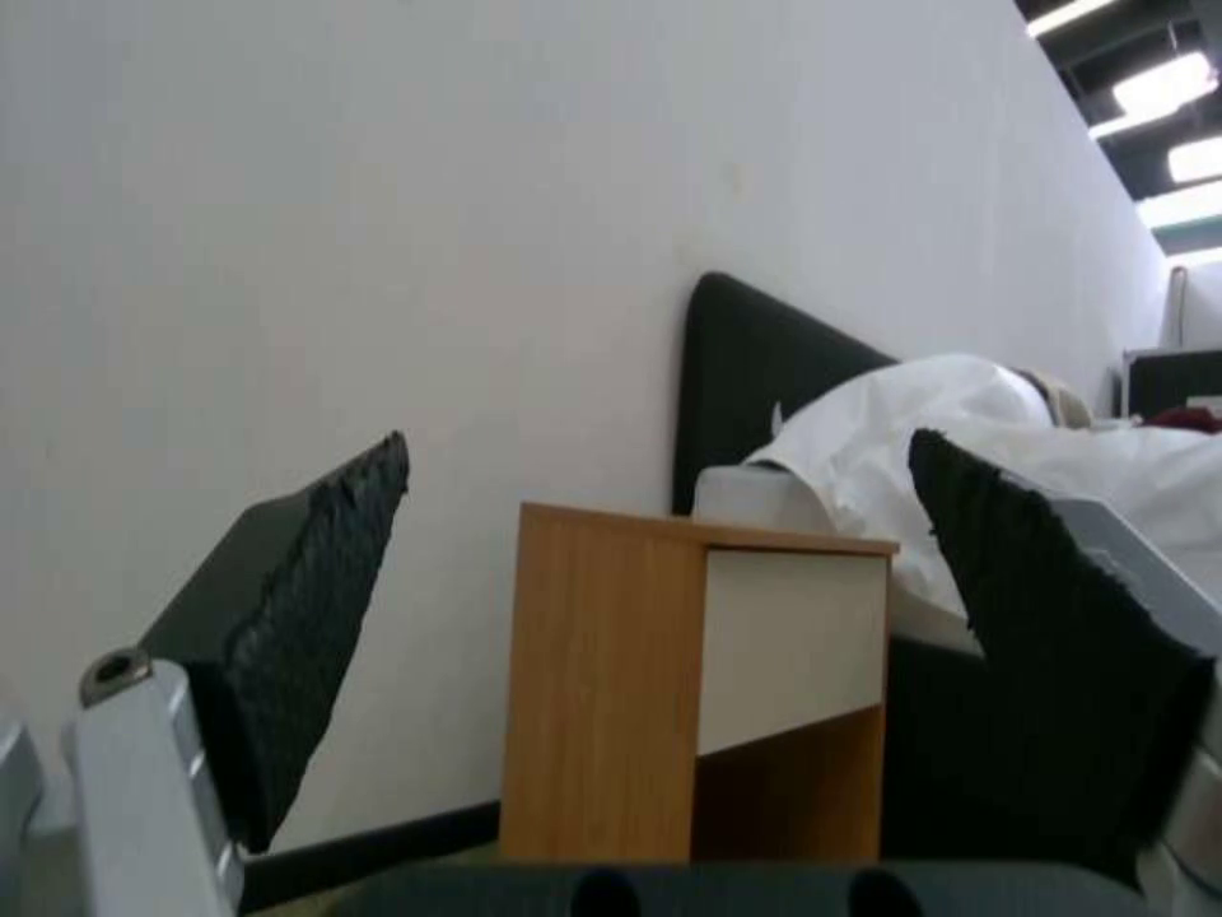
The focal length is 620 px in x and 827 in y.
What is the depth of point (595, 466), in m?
1.09
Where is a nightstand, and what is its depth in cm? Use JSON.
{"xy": [698, 664], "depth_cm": 55.0}
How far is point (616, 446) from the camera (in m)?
1.12
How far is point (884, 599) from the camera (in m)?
0.77
